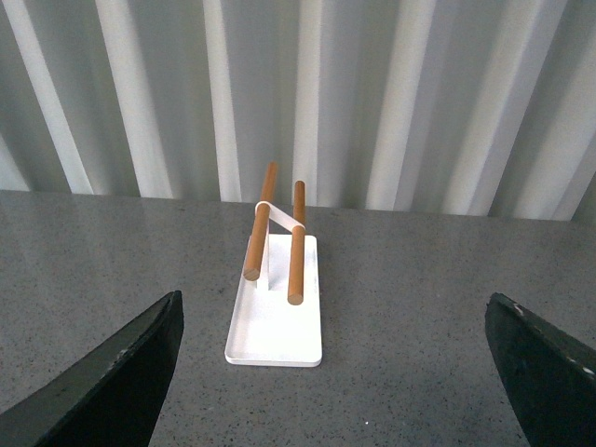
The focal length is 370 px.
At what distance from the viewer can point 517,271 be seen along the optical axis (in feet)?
1.860

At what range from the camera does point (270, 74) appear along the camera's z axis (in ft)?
2.030

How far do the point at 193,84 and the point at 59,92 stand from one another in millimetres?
217

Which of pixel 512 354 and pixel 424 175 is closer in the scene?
pixel 512 354

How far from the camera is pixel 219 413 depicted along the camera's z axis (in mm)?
355

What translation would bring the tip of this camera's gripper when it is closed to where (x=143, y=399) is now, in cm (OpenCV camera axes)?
(-4.2, 1.5, -2.3)

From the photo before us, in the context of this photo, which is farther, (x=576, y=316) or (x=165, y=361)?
(x=576, y=316)

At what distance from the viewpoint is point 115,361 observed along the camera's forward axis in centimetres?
7.1

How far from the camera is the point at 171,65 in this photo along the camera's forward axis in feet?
2.026

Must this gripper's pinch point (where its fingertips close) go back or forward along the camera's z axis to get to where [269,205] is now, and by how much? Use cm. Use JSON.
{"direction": "forward", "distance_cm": 32.7}

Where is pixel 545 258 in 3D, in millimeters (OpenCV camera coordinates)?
(403, 48, 599)

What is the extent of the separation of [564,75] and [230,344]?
658mm

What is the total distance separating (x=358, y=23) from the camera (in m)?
0.559

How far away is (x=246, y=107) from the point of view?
0.623m

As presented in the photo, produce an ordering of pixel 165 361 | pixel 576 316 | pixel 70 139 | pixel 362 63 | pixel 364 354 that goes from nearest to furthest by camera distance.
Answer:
1. pixel 165 361
2. pixel 364 354
3. pixel 576 316
4. pixel 362 63
5. pixel 70 139

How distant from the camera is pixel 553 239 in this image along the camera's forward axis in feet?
2.122

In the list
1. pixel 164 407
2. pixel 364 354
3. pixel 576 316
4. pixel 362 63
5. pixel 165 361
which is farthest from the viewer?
pixel 362 63

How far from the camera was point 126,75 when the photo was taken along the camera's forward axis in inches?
23.22

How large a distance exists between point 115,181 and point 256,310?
473 millimetres

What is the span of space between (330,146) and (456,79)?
0.235 metres

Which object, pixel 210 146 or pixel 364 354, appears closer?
pixel 364 354

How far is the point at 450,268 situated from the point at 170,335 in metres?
0.543

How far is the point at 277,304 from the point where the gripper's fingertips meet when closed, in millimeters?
388

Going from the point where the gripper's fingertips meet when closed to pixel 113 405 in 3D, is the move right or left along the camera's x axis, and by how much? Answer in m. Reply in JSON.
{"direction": "left", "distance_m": 0.043}

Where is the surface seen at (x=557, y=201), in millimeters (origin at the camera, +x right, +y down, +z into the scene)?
(488, -51, 692)

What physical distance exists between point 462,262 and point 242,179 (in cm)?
40.3

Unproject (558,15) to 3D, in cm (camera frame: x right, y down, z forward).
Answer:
(37.6, -30.8, 53.2)
